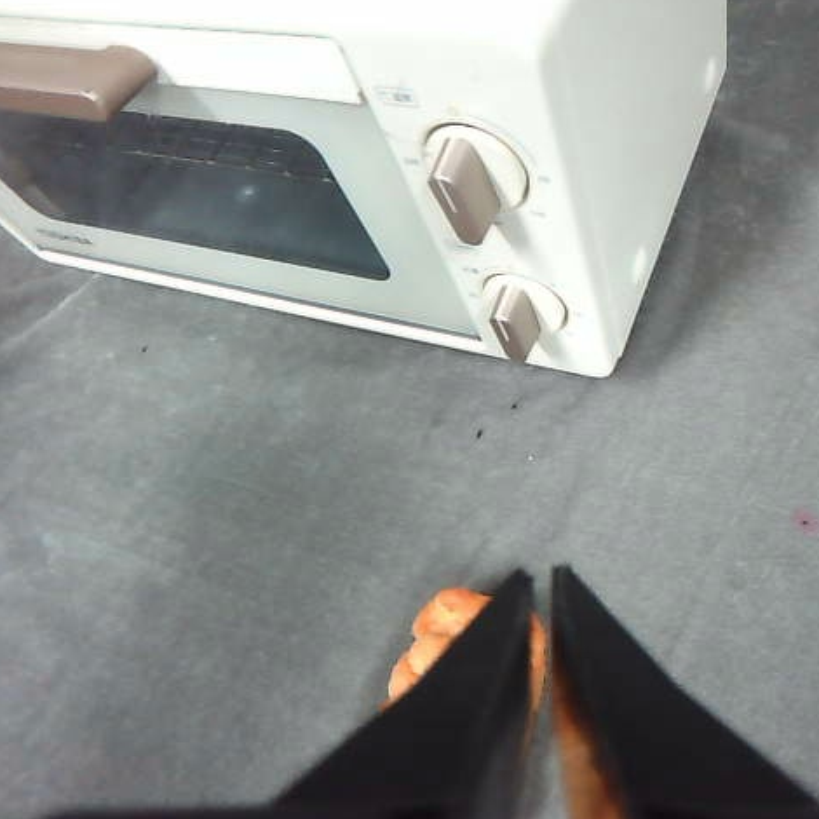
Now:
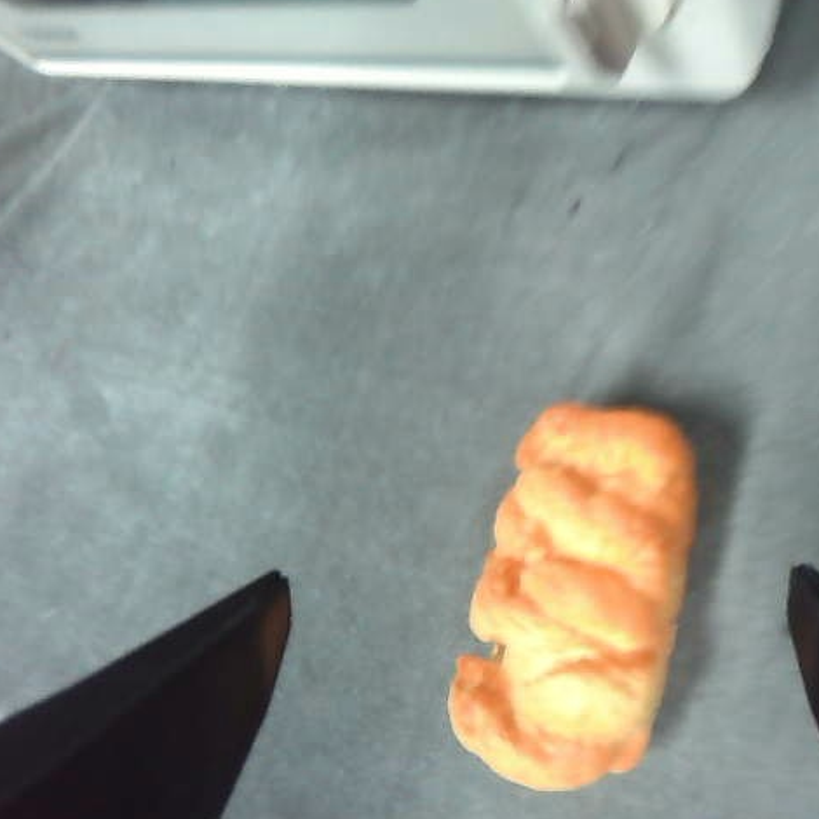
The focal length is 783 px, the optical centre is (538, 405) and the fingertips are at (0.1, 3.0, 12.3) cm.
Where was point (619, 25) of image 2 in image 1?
[524, 333]
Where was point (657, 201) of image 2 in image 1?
[540, 439]
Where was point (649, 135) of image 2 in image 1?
[538, 389]
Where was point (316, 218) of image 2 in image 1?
[267, 414]
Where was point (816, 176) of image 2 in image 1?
[651, 438]
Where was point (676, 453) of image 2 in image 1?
[535, 633]
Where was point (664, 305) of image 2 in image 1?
[537, 518]
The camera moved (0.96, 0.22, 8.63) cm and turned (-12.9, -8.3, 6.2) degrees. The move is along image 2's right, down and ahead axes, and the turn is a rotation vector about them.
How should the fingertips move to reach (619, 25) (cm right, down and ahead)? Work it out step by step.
In image 1: (524, 333)
Lens distortion: small
Without the rotation = (524, 333) rotated by (12.9, 8.3, -6.2) degrees = (622, 143)
Parallax in y = 143 - 25 = 118 px
Pixels from centre = 143 - 405 = -262 px
Depth = (focal length × move down - pixels from centre × move ahead) / parallax = (783 × 0.22 - (-262) × 8.63) / 118 = (172.26 - (-2261.06)) / 118 = 2433.32 / 118 = 20.6 cm
Right of the camera = (x - centre x) × depth / focal length = (619 - 538) × 20.6 / 783 = 2.1 cm
Down from the camera = (y - centre y) × depth / focal length = (25 - 405) × 20.6 / 783 = -10.0 cm
Offset = (right, down, depth) - fingertips = (2.1, -10.0, 20.6) - (0.1, 3.0, 12.3) = (2.0, -13.0, 8.3) cm
Between the fingers? no
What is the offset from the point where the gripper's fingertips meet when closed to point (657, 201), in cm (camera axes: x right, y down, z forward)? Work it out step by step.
In image 1: (540, 439)
Lens distortion: small
Without the rotation = (540, 439) rotated by (12.9, 8.3, -6.2) degrees = (650, 254)
Parallax in y = 254 - 201 = 53 px
Pixels from centre = 254 - 405 = -151 px
Depth = (focal length × move down - pixels from centre × move ahead) / parallax = (783 × 0.22 - (-151) × 8.63) / 53 = (172.26 - (-1303.13)) / 53 = 1475.39 / 53 = 27.8 cm
Right of the camera = (x - centre x) × depth / focal length = (657 - 538) × 27.8 / 783 = 4.2 cm
Down from the camera = (y - centre y) × depth / focal length = (201 - 405) × 27.8 / 783 = -7.2 cm
Offset = (right, down, depth) - fingertips = (4.2, -7.2, 27.8) - (0.1, 3.0, 12.3) = (4.1, -10.2, 15.5) cm
Between the fingers? no
